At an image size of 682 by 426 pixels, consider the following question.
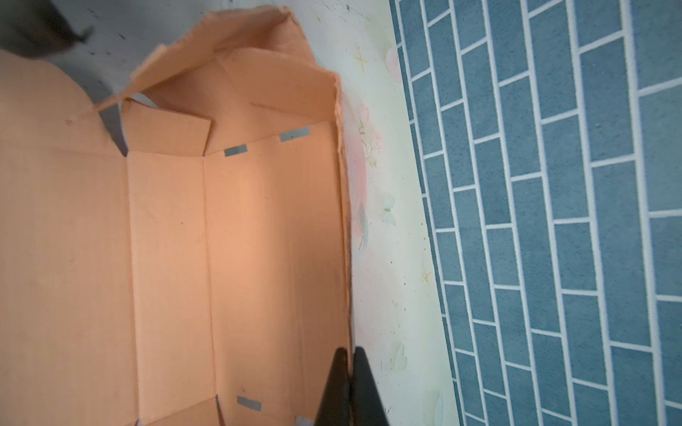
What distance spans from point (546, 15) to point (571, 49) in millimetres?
52

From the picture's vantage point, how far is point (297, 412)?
126 mm

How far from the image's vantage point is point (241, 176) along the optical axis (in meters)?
0.14

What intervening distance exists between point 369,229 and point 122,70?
0.828ft

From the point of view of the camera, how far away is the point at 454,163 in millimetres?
399

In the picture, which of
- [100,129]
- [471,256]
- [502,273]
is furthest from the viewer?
[471,256]

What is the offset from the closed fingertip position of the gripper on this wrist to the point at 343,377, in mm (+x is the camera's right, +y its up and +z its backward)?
(0, 4, 17)

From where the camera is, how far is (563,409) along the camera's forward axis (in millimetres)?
361

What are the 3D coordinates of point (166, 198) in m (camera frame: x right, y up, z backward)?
(-0.109, 0.014, -0.145)

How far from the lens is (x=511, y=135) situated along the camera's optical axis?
1.124 feet

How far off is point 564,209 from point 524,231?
5.3 cm

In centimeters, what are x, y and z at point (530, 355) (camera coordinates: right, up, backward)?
(28.8, -19.5, -37.7)

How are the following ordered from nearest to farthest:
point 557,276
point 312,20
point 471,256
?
point 312,20, point 557,276, point 471,256

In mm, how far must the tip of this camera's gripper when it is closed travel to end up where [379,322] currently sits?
230

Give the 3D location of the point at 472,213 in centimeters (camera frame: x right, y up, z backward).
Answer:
(20.6, 1.4, -39.5)

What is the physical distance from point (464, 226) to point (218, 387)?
0.39 meters

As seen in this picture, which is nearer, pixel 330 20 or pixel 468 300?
pixel 330 20

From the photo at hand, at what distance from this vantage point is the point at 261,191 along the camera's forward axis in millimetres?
136

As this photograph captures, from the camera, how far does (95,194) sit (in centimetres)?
12.5

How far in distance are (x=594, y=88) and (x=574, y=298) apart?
0.824 feet

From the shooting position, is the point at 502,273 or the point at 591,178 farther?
the point at 502,273

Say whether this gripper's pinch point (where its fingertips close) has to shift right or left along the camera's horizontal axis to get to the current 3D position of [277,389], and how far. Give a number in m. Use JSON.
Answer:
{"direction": "left", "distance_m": 0.037}

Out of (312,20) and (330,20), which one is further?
(330,20)

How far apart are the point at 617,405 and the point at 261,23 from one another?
54.2 centimetres

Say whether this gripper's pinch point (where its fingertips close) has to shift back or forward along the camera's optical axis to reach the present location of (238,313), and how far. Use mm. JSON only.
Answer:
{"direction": "forward", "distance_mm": 52}

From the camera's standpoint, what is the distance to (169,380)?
0.14 meters

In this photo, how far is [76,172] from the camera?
121 mm
